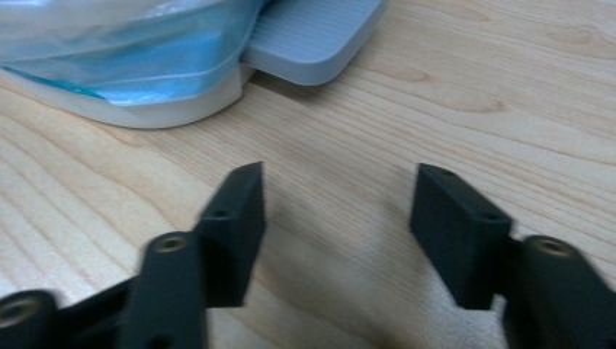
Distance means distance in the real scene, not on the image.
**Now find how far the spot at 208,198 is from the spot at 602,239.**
Roughly 13.7 centimeters.

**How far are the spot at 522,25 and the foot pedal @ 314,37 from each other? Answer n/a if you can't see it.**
Roughly 12.5 centimeters.

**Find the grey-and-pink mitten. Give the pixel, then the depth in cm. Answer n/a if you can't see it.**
n/a

